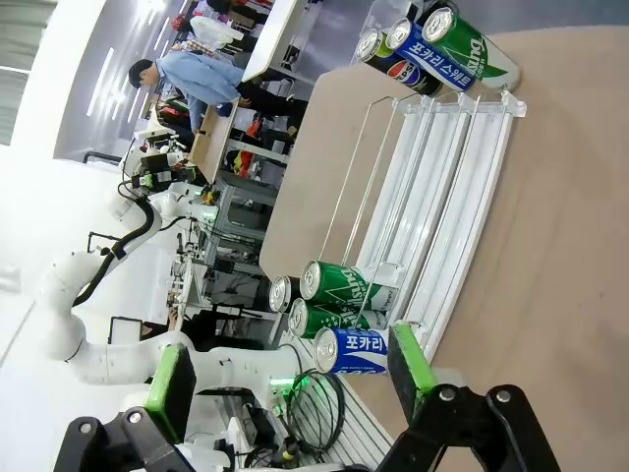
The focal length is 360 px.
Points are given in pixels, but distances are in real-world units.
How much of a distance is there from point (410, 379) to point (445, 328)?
0.34 metres

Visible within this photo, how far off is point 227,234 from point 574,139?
246.3 centimetres

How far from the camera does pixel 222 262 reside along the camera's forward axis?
2942 millimetres

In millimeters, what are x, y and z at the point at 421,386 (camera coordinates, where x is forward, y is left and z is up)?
(102, -33, -45)

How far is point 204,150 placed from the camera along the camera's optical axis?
2.63 meters

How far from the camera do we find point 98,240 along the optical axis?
2.46 m

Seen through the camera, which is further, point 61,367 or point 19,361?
point 61,367

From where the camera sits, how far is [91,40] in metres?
3.29

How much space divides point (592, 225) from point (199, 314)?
3045 millimetres

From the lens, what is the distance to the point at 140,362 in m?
0.80

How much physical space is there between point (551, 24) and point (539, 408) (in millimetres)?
1620

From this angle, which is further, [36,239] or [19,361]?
[36,239]

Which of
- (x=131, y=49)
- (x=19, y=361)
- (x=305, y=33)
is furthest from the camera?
(x=131, y=49)

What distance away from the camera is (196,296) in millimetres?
2917

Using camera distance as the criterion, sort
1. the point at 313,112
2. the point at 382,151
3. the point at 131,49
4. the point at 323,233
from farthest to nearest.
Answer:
the point at 131,49 > the point at 313,112 > the point at 323,233 > the point at 382,151

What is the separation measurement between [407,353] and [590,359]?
26.7 cm

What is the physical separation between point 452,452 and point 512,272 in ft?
0.74

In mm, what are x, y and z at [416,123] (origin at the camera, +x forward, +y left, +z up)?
(539, -165, 194)

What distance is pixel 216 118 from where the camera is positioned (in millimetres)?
2567

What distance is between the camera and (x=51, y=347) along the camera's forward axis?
0.68 meters

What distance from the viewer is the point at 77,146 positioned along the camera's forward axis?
3946 millimetres

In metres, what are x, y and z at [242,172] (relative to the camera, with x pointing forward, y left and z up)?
(4.193, 0.869, 0.858)
